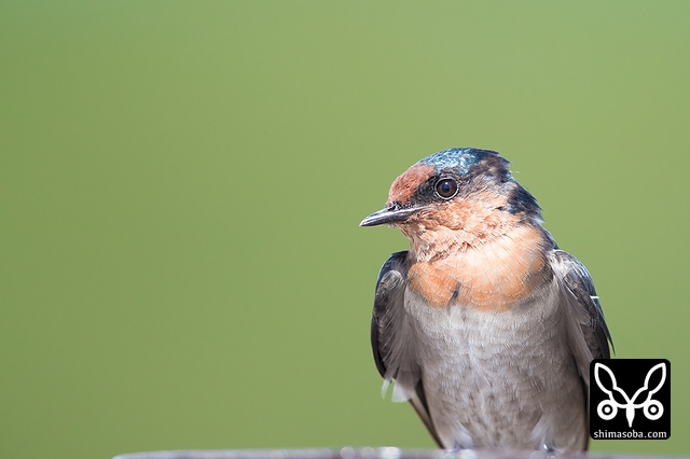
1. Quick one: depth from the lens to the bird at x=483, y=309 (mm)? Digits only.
240
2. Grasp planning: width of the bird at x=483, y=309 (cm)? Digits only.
4.3
